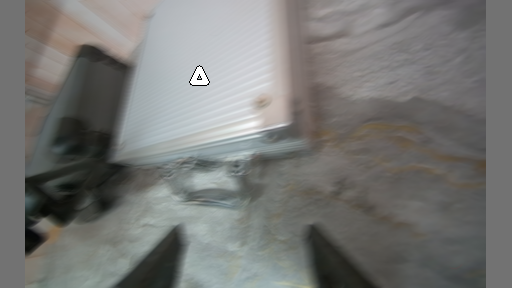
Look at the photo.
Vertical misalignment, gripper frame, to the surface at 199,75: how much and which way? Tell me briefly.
Target offset 2.9 inches up.
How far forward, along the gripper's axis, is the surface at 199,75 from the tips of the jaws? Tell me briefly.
3.0 inches.
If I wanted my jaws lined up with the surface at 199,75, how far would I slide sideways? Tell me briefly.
Estimate: 1.5 inches to the left.
